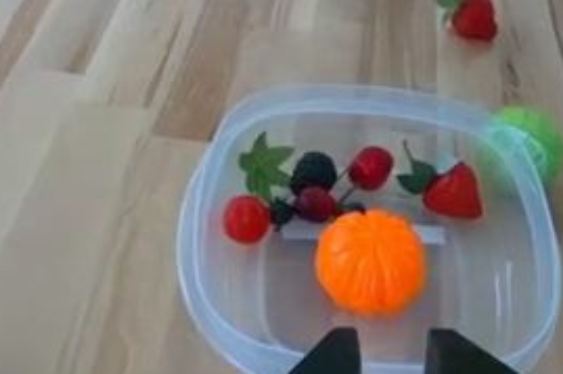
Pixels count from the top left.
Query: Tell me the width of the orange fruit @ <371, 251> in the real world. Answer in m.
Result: 0.050 m
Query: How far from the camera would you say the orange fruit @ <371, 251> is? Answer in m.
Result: 0.313 m
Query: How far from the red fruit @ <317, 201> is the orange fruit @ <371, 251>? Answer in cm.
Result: 5.5 cm
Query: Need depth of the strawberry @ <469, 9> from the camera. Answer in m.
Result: 0.464 m
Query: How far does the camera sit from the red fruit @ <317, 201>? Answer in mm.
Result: 354 mm
